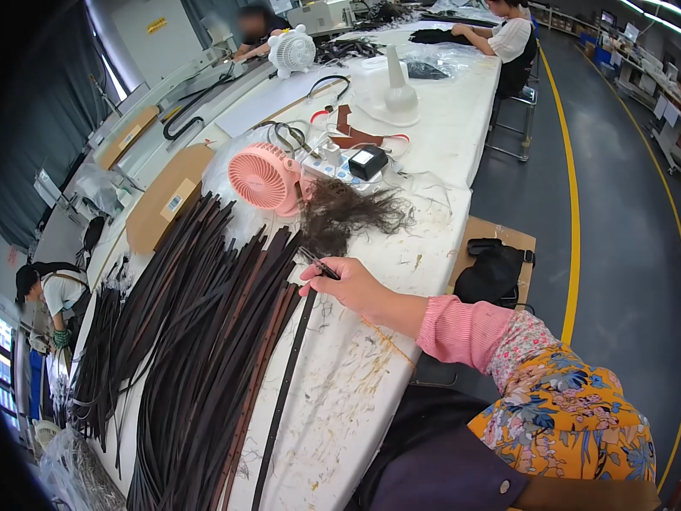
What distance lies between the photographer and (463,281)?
619 millimetres

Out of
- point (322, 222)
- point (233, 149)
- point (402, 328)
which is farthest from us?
point (233, 149)

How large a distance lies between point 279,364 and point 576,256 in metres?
1.544

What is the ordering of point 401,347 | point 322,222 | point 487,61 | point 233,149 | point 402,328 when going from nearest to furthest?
point 402,328, point 401,347, point 322,222, point 233,149, point 487,61

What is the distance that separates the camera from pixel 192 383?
42.8cm

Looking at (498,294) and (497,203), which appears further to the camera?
(497,203)

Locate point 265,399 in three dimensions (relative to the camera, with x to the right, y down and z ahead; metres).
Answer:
(-0.139, 0.245, 0.392)

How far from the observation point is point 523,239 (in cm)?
67.9

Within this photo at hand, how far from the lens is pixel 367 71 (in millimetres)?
594

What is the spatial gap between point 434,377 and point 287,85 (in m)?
1.568

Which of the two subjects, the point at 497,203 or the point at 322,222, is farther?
the point at 497,203

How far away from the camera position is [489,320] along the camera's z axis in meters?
0.299

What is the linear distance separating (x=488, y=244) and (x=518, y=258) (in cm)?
10.1

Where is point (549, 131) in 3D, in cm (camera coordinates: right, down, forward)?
(180.4, -115.2, 156.4)

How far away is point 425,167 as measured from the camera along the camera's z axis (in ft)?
1.774

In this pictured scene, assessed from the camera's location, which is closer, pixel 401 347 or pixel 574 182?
pixel 401 347

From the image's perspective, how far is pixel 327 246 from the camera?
0.499 metres

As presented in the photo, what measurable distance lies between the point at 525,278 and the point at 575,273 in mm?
796

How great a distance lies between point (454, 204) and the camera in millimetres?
485

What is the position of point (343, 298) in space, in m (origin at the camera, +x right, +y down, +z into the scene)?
(0.004, 0.056, 0.342)

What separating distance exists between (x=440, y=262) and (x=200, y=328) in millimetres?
492

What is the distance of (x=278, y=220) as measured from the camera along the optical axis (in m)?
0.592

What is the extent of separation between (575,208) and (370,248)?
1642 millimetres
